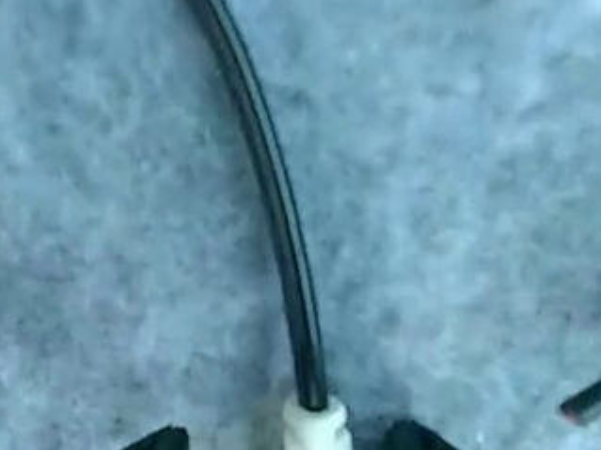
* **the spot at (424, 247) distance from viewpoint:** 11 cm
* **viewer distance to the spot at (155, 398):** 12 cm
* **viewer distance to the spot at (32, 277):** 11 cm
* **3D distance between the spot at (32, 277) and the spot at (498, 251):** 6 cm
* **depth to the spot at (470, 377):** 12 cm
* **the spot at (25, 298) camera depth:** 11 cm
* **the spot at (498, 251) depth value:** 11 cm
